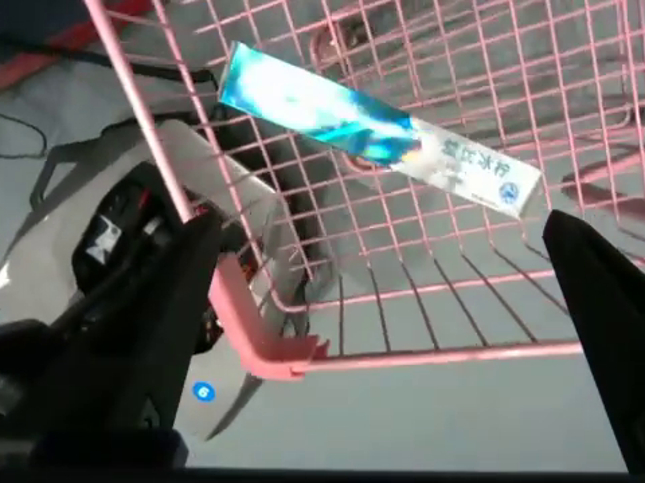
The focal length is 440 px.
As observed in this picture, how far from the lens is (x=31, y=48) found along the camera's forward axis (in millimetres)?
914

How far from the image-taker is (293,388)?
1011mm

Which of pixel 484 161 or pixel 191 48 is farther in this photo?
pixel 191 48

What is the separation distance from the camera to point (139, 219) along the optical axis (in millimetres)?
822

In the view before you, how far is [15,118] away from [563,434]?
4.541 ft

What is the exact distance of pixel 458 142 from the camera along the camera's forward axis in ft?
0.940

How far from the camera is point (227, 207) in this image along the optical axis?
0.774 m

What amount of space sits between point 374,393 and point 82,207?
2.264 ft

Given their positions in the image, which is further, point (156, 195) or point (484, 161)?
point (156, 195)

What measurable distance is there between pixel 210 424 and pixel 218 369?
0.507 ft

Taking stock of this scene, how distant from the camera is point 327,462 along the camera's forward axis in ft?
3.494

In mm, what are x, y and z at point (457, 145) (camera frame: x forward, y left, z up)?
(287, -89, 63)

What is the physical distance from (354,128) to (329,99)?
0.079 feet

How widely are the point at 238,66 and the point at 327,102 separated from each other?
0.062 metres

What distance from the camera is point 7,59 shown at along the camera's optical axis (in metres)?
0.944

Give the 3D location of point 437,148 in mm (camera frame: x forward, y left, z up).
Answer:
(290, -76, 62)

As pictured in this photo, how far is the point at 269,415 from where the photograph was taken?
104.1 cm

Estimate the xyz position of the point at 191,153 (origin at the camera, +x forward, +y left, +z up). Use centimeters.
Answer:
(76.9, 22.7, 15.1)

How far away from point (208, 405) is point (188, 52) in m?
0.748

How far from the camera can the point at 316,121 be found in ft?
0.964
